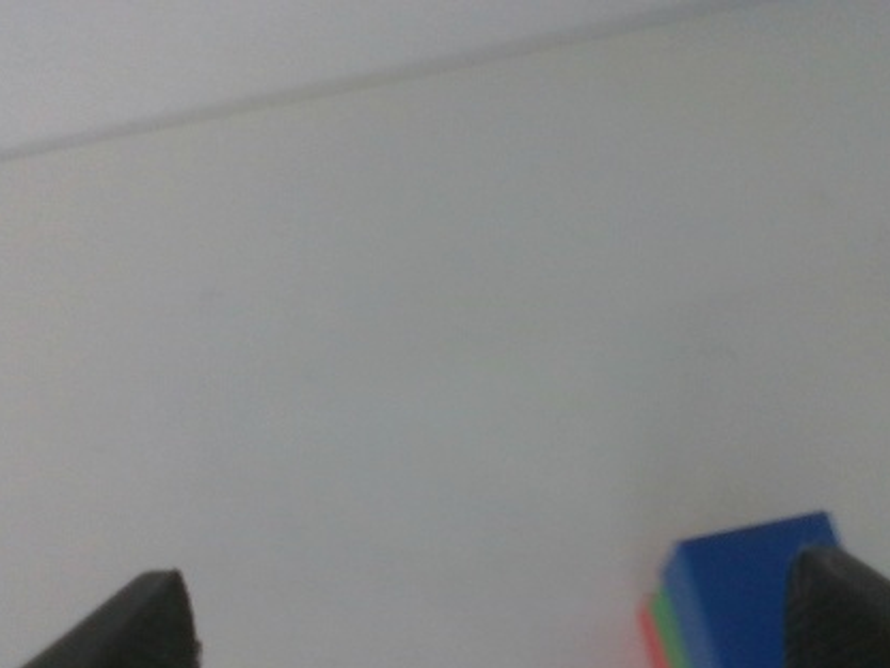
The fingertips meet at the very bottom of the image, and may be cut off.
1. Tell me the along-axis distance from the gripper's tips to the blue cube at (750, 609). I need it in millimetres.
Estimated 160 millimetres.
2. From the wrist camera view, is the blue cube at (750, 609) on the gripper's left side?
No.
